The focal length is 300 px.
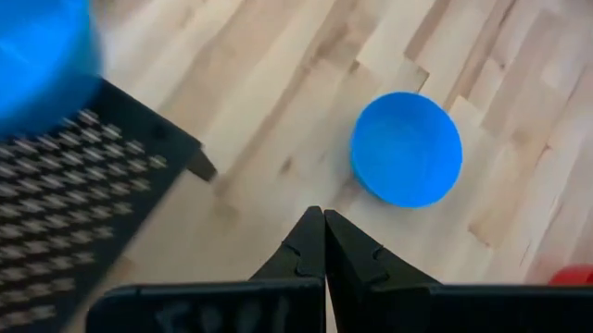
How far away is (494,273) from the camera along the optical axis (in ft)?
1.125

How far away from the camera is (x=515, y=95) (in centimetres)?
38.5

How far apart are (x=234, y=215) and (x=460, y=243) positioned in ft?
0.844

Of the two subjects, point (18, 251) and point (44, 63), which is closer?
point (44, 63)

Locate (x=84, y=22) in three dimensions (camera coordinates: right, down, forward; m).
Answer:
(-0.098, -0.067, 0.135)

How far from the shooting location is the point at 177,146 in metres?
0.179

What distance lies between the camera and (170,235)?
0.296 meters

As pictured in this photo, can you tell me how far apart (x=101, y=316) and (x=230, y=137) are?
0.963 feet

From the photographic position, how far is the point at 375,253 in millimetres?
71

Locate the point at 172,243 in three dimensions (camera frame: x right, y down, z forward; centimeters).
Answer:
(-12.5, 7.4, 29.6)

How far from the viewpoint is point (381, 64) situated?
14.27 inches

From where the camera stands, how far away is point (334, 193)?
32.9 cm

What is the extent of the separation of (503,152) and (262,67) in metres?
0.311

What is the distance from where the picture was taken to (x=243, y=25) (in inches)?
13.48

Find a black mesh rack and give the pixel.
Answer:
[64,176]

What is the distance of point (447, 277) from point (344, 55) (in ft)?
0.923

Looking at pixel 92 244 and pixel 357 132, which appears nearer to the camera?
pixel 92 244
